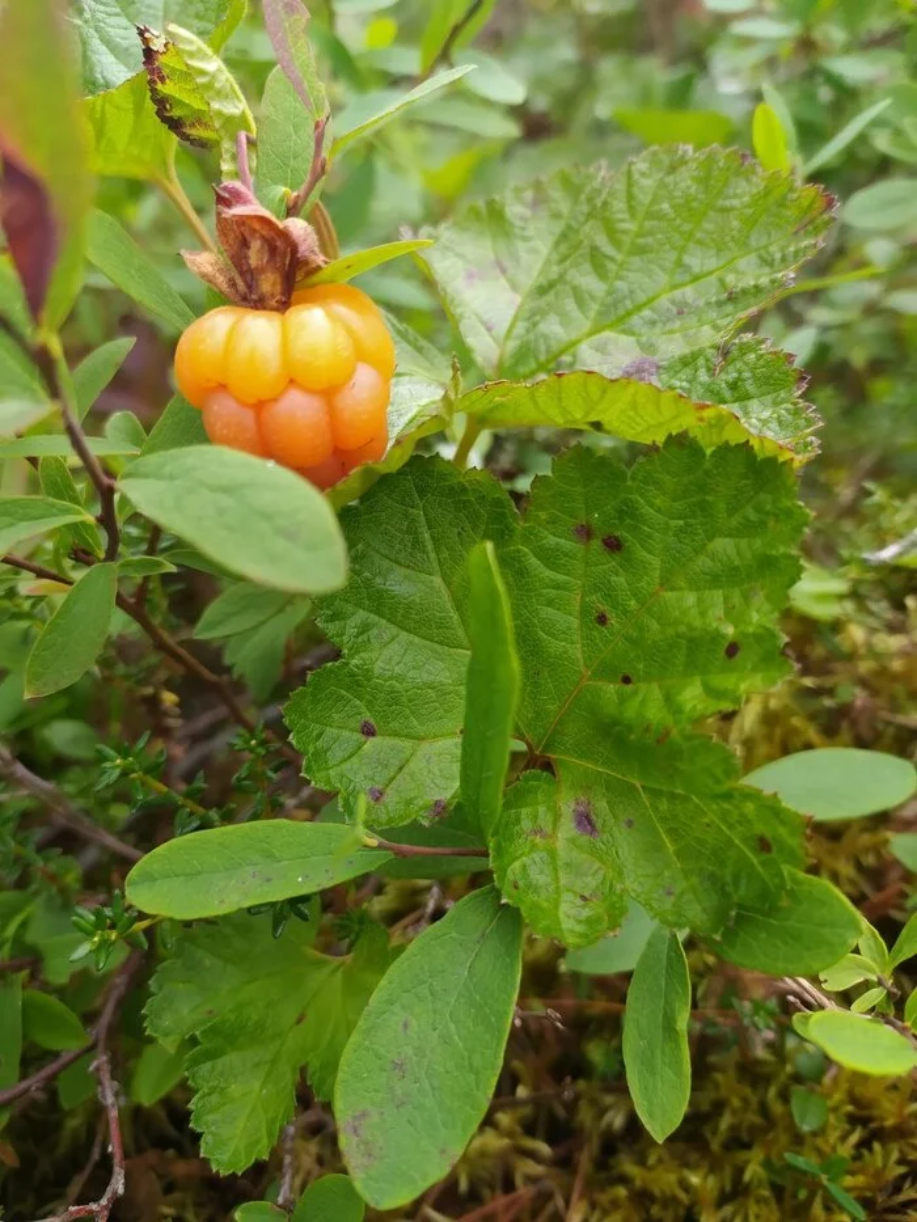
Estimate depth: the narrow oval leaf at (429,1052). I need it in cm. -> 10
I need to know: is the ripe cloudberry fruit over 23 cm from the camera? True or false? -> false
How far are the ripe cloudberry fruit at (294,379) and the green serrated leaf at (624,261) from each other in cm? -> 5
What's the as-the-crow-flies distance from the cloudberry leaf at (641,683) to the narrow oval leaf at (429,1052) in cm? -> 4
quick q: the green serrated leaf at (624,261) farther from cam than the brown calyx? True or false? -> true
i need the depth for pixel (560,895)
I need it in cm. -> 11
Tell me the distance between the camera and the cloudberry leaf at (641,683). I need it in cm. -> 12
